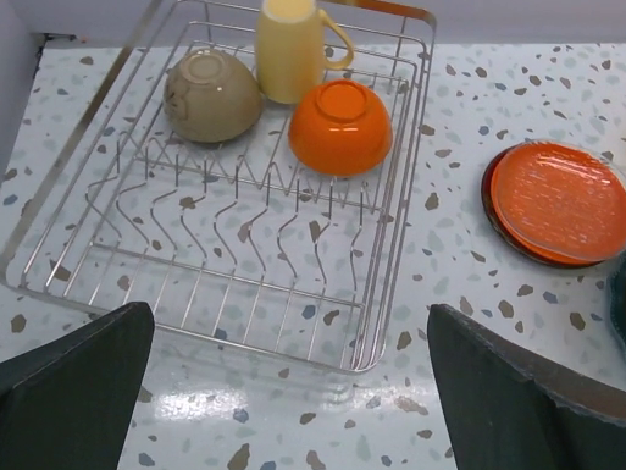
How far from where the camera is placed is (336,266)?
491 millimetres

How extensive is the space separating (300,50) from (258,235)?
0.199 m

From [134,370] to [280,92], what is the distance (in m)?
0.457

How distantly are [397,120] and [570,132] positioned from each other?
0.214 meters

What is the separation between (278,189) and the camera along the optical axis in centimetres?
53.3

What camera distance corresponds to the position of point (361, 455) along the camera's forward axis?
40.9cm

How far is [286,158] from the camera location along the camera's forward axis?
1.815ft

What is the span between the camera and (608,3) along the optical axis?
0.635 metres

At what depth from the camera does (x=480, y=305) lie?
1.558ft

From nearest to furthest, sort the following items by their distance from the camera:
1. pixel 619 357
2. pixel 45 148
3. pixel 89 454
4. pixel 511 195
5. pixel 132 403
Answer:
pixel 89 454
pixel 132 403
pixel 619 357
pixel 511 195
pixel 45 148

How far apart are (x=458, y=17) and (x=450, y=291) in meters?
0.396

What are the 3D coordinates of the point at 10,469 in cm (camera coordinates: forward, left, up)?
(7.8, 5.0, -3.9)

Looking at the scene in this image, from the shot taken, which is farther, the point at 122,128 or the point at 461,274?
the point at 122,128

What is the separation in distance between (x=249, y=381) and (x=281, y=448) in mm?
65

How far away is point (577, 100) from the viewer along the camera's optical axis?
605 millimetres

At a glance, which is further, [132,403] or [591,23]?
[591,23]

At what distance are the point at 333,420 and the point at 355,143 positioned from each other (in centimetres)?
26.6

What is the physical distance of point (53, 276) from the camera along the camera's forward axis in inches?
18.88

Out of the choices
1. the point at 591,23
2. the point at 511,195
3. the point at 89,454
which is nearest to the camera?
the point at 89,454

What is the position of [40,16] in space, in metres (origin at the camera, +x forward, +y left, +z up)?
(0.633, 0.365, 0.293)

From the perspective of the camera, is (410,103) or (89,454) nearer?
(89,454)

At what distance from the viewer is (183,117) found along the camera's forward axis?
0.504 m

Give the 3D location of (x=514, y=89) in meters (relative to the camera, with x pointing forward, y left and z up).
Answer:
(0.612, -0.261, 0.188)
